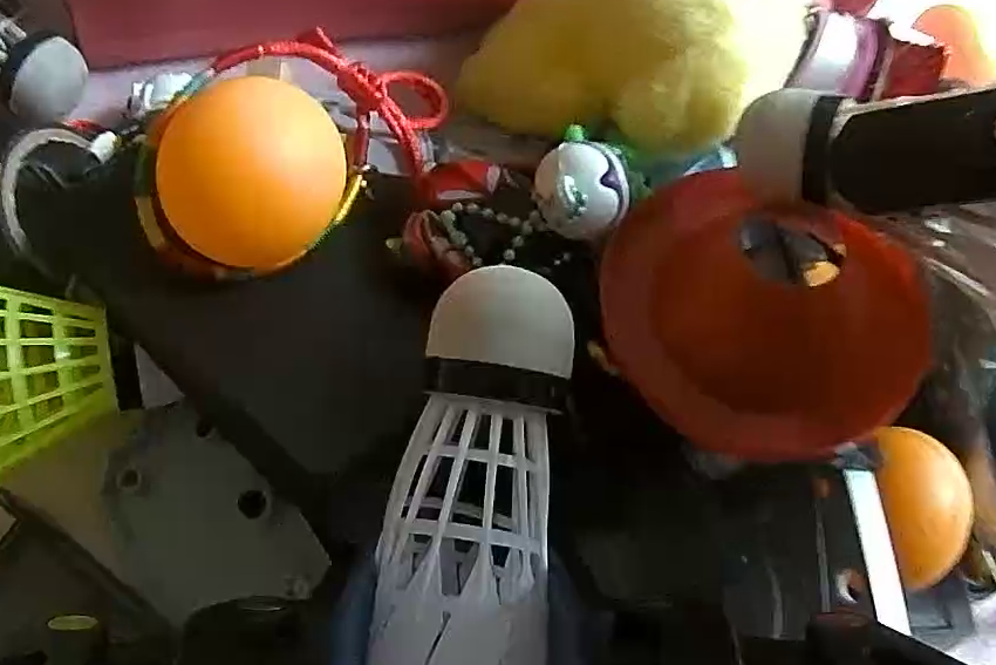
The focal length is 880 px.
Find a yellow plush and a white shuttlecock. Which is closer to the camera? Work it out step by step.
Yellow plush: pixel (653, 36), depth: about 19.0 cm
White shuttlecock: pixel (457, 624), depth: about 12.3 cm
Comparison: 12.3 < 19.0
Answer: white shuttlecock
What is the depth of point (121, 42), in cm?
23.8
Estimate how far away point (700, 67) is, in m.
0.183
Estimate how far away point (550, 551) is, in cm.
13.1
